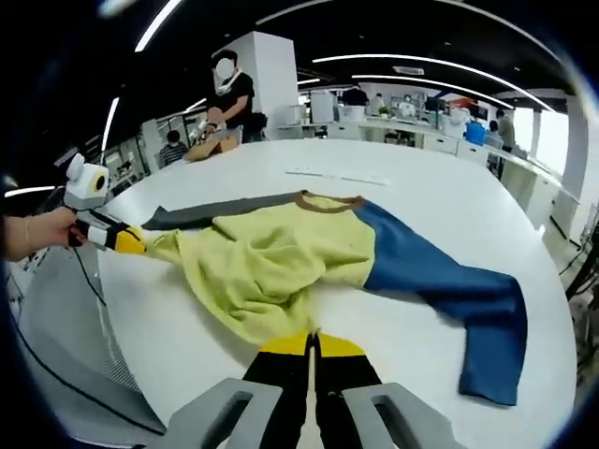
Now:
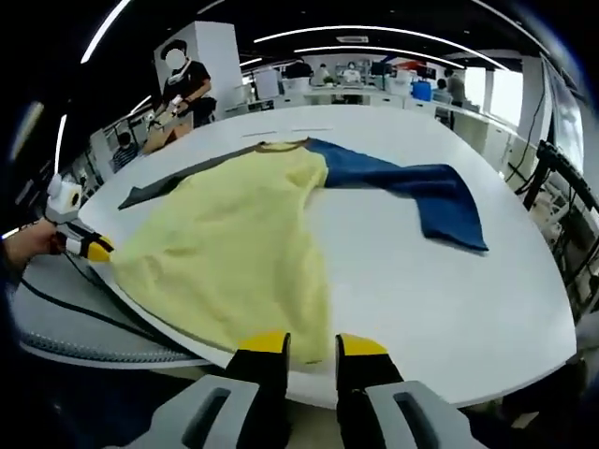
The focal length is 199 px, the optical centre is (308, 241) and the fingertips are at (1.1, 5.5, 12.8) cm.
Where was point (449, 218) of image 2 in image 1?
[493, 362]
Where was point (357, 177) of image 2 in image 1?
[409, 285]
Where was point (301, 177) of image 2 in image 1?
[340, 261]
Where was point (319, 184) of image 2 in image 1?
[358, 282]
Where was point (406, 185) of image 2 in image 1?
[462, 310]
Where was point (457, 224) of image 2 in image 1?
[498, 370]
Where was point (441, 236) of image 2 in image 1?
[475, 394]
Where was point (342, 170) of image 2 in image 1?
[392, 267]
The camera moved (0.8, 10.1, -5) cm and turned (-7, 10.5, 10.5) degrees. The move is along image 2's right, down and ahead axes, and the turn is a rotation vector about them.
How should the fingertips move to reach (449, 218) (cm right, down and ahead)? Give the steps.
Match in image 1: (493, 362)
Lens distortion: too large to triangulate
Estimated depth ≈ 20.0 cm
Right of the camera ≈ 17.6 cm
Down from the camera ≈ -2.8 cm
Offset = (right, down, depth) - fingertips = (17.6, -2.8, 20.0) - (1.1, 5.5, 12.8) = (16.5, -8.3, 7.2) cm
Would closing now pinch that exact spot? no
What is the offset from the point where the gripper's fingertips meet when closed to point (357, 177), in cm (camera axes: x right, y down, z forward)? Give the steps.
Match in image 1: (409, 285)
Lens distortion: too large to triangulate
Estimated depth ≈ 26.9 cm
Right of the camera ≈ 7.2 cm
Down from the camera ≈ -9.3 cm
Offset = (right, down, depth) - fingertips = (7.2, -9.3, 26.9) - (1.1, 5.5, 12.8) = (6.1, -14.8, 14.1) cm
Would closing now pinch that exact spot? no
